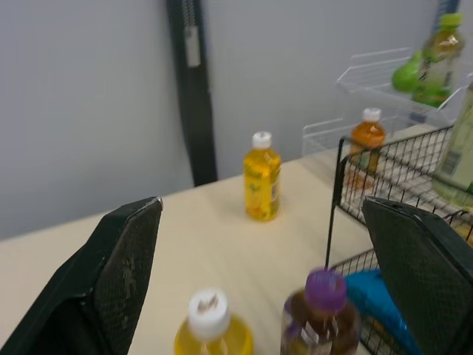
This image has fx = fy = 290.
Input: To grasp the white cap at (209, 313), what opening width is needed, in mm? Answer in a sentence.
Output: From the image, the width of the white cap at (209, 313) is estimated at 30 mm.
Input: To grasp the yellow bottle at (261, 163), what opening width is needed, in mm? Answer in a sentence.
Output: From the image, the width of the yellow bottle at (261, 163) is estimated at 58 mm.
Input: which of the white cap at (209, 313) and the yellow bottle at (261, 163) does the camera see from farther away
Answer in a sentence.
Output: Between the white cap at (209, 313) and the yellow bottle at (261, 163), the greater distance from the camera belongs to the yellow bottle.
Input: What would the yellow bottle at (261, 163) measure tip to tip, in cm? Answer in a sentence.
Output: End to end, the yellow bottle at (261, 163) spans about 15.4 cm.
